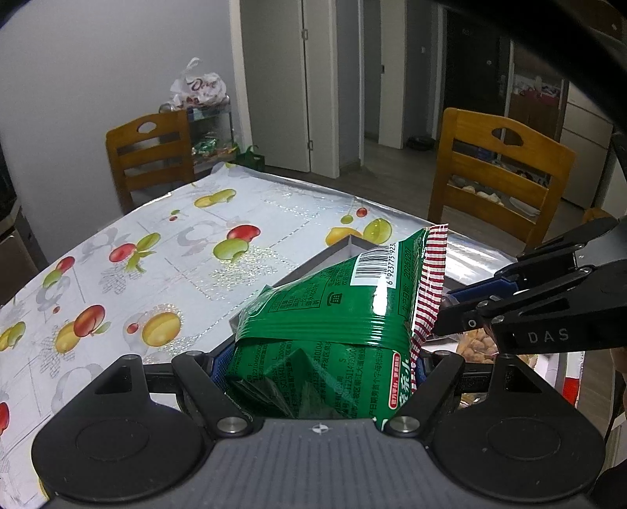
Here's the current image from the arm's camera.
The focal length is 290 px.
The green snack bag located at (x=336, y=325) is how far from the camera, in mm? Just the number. 94
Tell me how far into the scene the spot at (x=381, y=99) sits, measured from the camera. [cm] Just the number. 309.7
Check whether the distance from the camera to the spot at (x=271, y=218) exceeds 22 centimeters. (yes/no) yes
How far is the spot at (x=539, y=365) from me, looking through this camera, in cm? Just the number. 23.9
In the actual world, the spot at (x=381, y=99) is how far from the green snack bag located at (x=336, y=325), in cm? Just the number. 371.9
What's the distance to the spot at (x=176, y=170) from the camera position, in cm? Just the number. 120.2
